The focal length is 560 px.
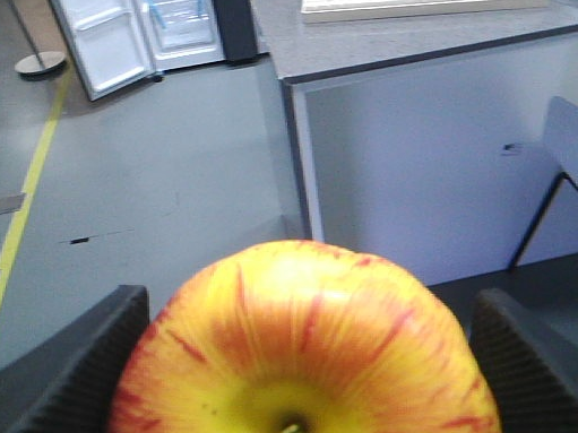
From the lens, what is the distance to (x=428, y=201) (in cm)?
148.7

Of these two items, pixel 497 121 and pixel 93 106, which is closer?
pixel 497 121

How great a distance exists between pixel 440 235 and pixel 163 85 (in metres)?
1.892

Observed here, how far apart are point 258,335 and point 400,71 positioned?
833mm

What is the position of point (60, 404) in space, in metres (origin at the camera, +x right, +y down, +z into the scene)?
(-0.031, 0.026, 0.080)

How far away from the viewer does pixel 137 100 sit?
2847mm

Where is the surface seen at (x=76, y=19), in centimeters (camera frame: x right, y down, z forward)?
(-95.8, -89.1, 254.6)

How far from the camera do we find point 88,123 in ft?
8.963

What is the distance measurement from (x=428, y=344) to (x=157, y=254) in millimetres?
1929

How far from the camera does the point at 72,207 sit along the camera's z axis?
2.233 m

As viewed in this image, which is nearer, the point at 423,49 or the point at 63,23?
the point at 423,49

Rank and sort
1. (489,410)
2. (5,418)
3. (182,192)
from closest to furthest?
(5,418)
(489,410)
(182,192)

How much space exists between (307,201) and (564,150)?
624mm

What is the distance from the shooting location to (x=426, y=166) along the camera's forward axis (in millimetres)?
1408

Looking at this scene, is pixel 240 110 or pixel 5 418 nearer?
pixel 5 418

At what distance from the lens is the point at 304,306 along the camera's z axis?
0.309ft

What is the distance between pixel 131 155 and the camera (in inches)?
97.00

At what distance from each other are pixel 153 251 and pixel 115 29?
1302 mm

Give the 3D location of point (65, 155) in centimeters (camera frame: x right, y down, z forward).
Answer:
(-99.4, -27.4, 253.8)

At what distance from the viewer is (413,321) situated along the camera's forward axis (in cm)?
9.5

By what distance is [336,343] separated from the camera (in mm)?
93

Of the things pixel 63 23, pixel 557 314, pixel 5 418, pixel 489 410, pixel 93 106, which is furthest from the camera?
pixel 93 106

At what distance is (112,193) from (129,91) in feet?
2.896
